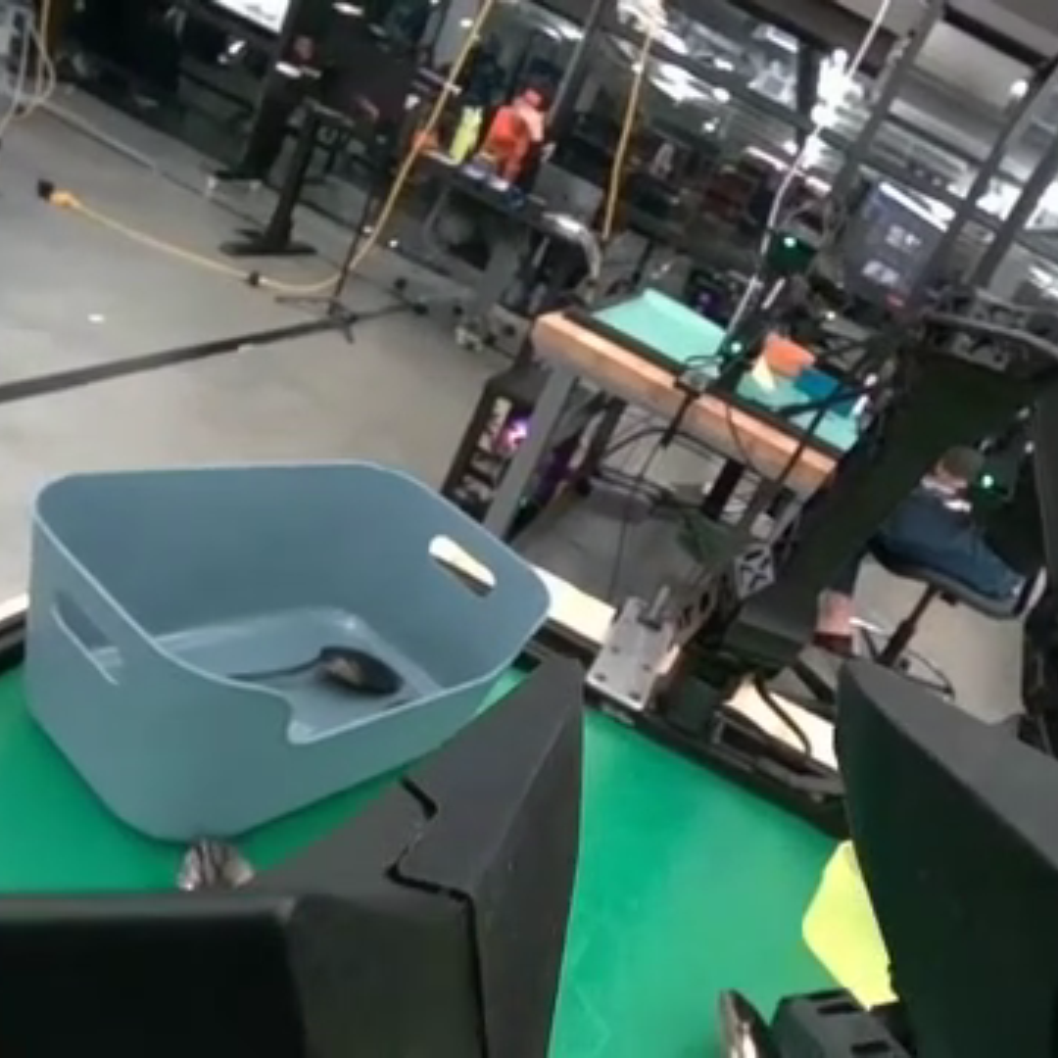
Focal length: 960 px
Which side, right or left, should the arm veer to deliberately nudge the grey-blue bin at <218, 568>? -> left
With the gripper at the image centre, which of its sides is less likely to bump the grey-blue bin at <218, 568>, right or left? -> right
